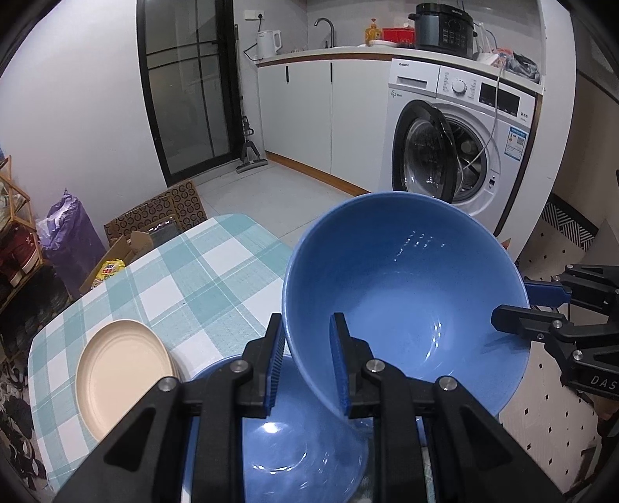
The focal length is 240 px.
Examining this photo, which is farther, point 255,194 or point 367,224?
point 255,194

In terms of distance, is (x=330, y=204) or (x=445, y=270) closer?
(x=445, y=270)

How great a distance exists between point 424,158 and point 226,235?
82.3 centimetres

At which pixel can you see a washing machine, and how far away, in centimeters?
(466, 127), 66.2 centimeters

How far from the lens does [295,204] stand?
141.2cm

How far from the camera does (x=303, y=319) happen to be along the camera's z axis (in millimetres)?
139

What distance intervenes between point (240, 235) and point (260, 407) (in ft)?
1.453

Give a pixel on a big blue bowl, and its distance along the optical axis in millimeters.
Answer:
[404, 307], 193 millimeters

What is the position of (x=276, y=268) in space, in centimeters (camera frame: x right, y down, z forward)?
(-5.7, 2.9, 41.0)

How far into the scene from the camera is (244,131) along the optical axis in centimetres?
165.2

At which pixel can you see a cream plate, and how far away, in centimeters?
(118, 369), 23.2 centimeters

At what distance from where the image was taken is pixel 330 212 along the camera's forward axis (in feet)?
0.530

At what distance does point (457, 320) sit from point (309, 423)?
0.180m

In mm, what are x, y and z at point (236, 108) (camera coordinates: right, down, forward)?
(-556, -1100, 1539)

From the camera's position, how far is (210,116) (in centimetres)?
147.8

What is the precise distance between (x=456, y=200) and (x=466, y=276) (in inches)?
34.16

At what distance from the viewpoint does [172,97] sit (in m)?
1.189

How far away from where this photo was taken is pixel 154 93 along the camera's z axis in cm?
107.7

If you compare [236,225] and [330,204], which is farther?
[330,204]

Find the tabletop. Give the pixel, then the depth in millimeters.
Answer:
(173, 287), 378 millimeters

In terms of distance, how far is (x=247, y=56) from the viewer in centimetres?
131.7
